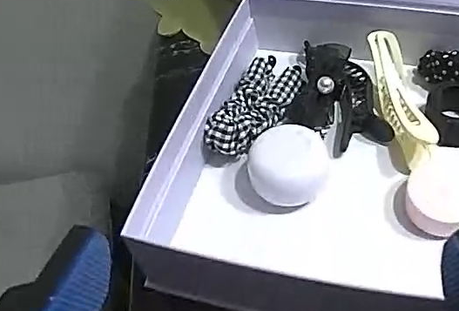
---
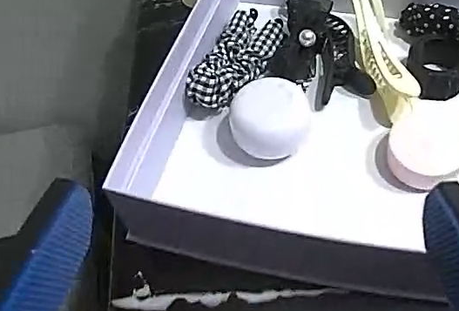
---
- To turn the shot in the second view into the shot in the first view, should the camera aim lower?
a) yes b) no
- b
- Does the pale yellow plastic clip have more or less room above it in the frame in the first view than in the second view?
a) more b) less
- a
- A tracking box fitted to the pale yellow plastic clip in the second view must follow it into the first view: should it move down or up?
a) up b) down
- b
